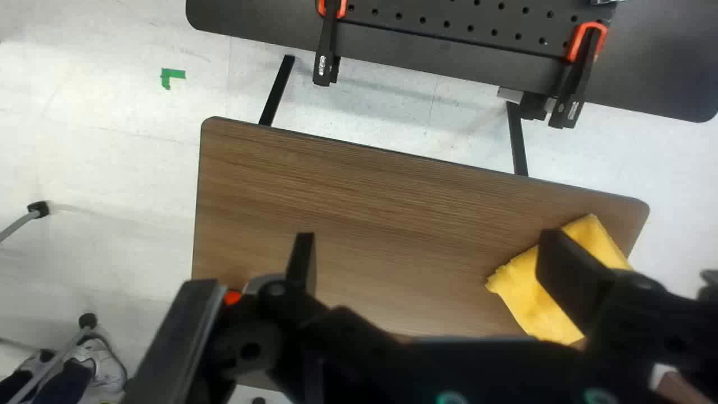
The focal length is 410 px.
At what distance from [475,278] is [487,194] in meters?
0.134

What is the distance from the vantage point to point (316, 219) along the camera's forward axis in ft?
1.961

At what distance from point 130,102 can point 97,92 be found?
10.3 cm

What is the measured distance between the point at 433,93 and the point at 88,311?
4.769 feet

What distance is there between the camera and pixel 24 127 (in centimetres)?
129.2

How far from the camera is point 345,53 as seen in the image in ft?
1.525

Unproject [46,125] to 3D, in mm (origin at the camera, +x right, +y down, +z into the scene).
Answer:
(-973, -242, 1285)

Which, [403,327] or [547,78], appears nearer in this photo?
[547,78]

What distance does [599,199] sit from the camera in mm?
576

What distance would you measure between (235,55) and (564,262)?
48.34 inches

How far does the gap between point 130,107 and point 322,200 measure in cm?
96.4

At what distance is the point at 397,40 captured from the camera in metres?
0.456

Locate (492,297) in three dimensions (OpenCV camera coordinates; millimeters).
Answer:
(205, 145, 632)

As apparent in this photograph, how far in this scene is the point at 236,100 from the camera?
49.07 inches

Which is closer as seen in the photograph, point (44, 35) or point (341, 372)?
point (341, 372)

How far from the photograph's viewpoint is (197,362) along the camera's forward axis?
0.087 metres

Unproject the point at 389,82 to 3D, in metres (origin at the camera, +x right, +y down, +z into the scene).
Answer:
(0.092, -0.364, 1.241)

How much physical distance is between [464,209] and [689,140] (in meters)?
1.118

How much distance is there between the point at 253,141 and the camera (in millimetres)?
562

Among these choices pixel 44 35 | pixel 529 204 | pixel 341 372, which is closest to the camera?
pixel 341 372

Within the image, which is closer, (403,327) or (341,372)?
(341,372)

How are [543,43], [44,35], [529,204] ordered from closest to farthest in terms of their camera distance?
[543,43] < [529,204] < [44,35]

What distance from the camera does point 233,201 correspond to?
0.590 meters
